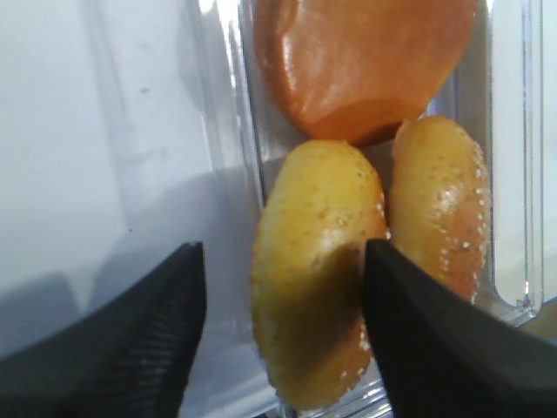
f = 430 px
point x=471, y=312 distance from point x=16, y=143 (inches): 5.6
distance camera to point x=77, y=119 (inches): 5.8
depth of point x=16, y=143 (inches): 5.6
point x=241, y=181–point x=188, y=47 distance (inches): 2.2
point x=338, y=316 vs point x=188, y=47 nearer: point x=338, y=316
